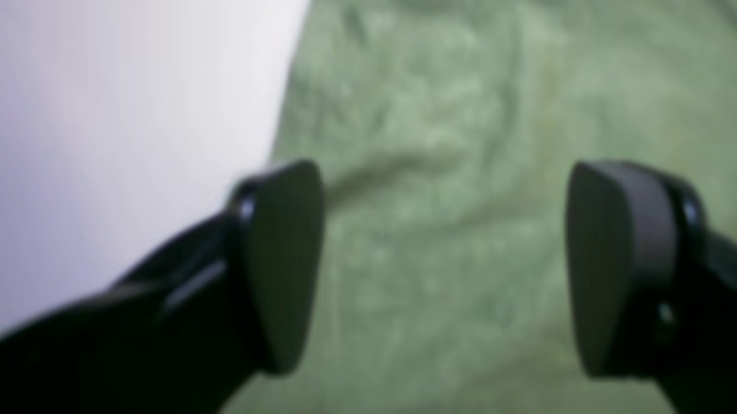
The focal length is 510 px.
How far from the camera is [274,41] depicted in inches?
10.15

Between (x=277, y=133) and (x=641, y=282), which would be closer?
(x=641, y=282)

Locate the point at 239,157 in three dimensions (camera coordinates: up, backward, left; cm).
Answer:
(2.1, -23.7, 5.5)

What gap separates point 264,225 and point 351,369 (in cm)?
11.9

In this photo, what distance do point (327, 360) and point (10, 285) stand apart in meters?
0.140

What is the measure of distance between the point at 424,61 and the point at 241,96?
0.280 ft

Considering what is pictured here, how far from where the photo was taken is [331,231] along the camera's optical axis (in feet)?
0.705

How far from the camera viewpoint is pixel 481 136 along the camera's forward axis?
217mm

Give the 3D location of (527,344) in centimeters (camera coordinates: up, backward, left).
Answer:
(-5.1, -18.0, -5.8)

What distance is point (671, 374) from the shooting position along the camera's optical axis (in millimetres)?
79

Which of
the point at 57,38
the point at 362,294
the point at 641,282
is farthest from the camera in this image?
the point at 57,38

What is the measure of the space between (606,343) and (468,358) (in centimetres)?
10.9

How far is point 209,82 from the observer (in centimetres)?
25.6

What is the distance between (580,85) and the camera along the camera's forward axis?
217mm

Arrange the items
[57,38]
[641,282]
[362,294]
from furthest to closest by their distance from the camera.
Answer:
[57,38] > [362,294] > [641,282]

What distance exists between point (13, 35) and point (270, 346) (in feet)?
0.912

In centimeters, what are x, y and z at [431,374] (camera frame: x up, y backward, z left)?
(-6.2, -18.5, -2.4)

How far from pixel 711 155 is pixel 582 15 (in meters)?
0.088

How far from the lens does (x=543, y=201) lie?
200 mm

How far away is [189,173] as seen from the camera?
0.784ft

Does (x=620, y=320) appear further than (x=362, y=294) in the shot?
No

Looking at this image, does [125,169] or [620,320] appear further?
[125,169]

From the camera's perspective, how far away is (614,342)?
0.258 ft
